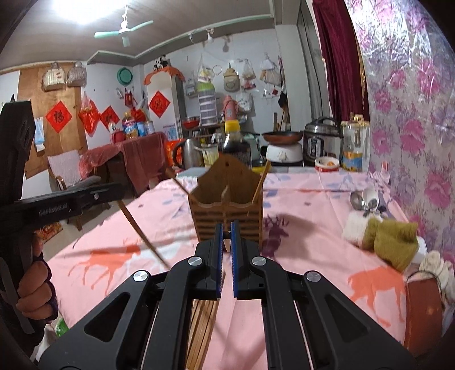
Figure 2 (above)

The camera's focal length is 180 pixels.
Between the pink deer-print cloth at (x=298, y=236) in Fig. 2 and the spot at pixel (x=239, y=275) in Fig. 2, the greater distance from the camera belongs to the pink deer-print cloth at (x=298, y=236) in Fig. 2.
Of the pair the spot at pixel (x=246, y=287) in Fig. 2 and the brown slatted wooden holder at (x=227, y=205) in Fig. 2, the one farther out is the brown slatted wooden holder at (x=227, y=205) in Fig. 2.
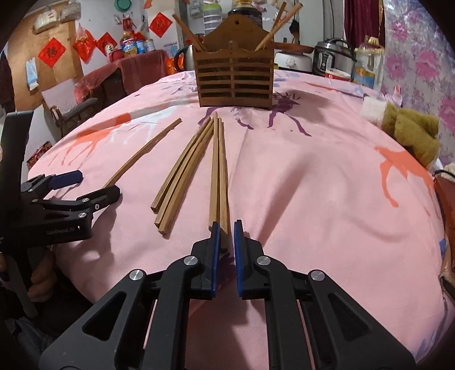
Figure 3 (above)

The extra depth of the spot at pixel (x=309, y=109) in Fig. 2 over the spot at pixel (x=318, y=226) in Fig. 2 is 161 cm.
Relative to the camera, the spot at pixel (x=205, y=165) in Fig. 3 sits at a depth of 18 cm.
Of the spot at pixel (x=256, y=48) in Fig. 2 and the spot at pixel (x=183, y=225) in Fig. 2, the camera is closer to the spot at pixel (x=183, y=225) in Fig. 2.
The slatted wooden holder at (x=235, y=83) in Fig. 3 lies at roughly 28 cm from the camera.
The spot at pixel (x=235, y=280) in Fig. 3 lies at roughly 10 cm from the camera.
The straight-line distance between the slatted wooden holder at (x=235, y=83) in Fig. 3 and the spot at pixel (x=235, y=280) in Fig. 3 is 30 cm.
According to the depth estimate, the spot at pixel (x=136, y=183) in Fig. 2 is 179 cm from the camera.
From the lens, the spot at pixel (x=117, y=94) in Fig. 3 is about 152 cm away.
